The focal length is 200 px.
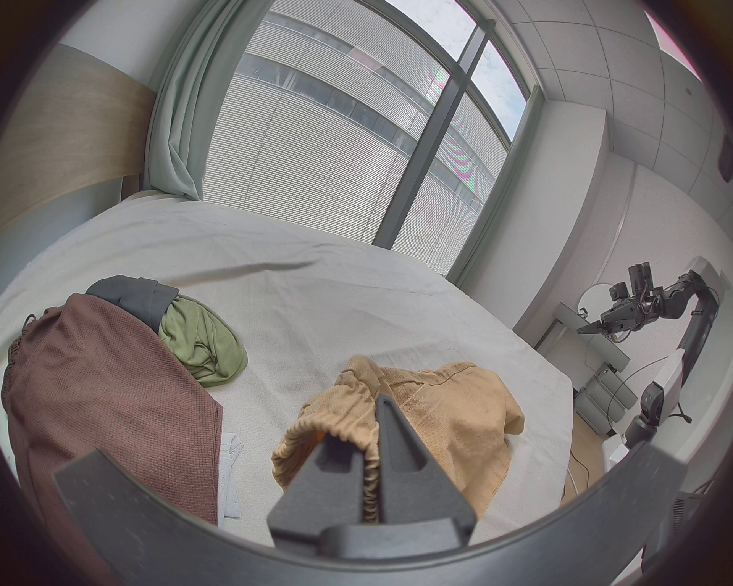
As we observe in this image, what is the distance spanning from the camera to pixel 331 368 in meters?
0.300

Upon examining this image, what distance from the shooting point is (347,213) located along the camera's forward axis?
1.298m

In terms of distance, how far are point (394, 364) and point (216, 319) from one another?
31.5 centimetres

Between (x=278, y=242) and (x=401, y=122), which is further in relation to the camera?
(x=401, y=122)

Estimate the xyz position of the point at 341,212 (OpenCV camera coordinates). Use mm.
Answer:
(-164, -549, 1274)

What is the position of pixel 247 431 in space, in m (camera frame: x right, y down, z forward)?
(-0.127, 0.149, 0.166)

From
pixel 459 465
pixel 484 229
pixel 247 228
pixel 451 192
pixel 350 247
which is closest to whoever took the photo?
pixel 459 465

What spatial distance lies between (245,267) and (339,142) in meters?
1.037

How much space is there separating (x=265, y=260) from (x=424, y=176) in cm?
132.7

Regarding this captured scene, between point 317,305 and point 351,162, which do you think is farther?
point 351,162

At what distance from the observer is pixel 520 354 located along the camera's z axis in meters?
0.687

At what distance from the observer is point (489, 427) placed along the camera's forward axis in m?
0.156

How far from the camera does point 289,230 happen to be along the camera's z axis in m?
0.877

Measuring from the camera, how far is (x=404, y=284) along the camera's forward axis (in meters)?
0.841

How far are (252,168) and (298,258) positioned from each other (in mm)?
711

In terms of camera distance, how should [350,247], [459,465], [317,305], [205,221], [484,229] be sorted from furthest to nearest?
[484,229] > [350,247] > [205,221] > [317,305] > [459,465]

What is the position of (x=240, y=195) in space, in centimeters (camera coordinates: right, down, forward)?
(-68.3, -53.3, 89.6)

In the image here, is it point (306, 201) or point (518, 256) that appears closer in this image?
point (306, 201)

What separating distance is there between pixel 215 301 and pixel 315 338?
195mm

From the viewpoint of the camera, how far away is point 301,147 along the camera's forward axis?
0.921 metres

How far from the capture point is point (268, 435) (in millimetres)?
174

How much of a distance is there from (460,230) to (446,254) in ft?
0.946

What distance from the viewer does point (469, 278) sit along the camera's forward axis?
2000 mm
